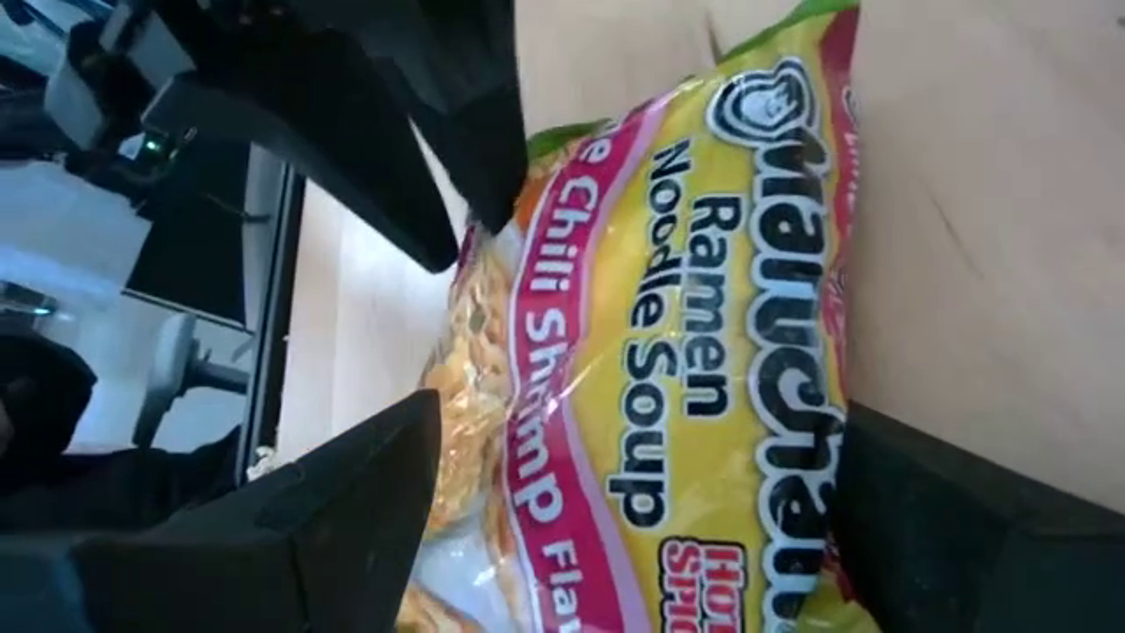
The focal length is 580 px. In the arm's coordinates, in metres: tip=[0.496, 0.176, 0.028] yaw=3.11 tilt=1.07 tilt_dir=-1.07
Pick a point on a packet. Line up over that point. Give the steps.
Packet: at (688, 352)
Where the gripper would land: (616, 413)
Offset right in the picture ≈ 0.024 m
Offset up in the picture ≈ 0.000 m
Picture right, in the arm's axes = (cos(yaw), sin(yaw)) = (cos(3.11), sin(3.11)) = (-1.000, 0.032)
Picture up, in the arm's axes = (-sin(yaw), cos(yaw)) = (-0.032, -1.000)
Move = offset right × picture right + offset up × picture up = 0.024 × (-1.000, 0.032) + 0.000 × (-0.032, -1.000) = (-0.024, 0.001) m
Goal = tip + move = (0.496, 0.176) + (-0.024, 0.001) = (0.472, 0.177) m
Distance to move = √((-0.024)² + 0.001²) = 0.024 m
Lined up to begin with (within 0.02 m)? 0.024 ≥ 0.02, so no
